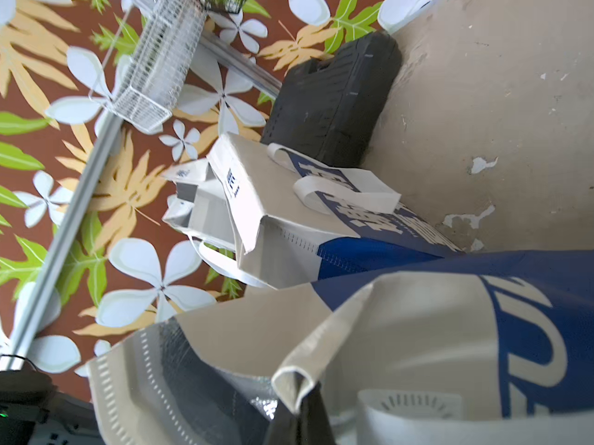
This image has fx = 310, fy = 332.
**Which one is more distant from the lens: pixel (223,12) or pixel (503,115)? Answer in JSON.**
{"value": "pixel (223,12)"}

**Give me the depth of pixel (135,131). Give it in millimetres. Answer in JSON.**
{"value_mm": 722}

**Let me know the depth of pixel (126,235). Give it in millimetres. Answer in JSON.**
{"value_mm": 698}

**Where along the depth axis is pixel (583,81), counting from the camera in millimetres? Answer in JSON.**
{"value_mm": 329}

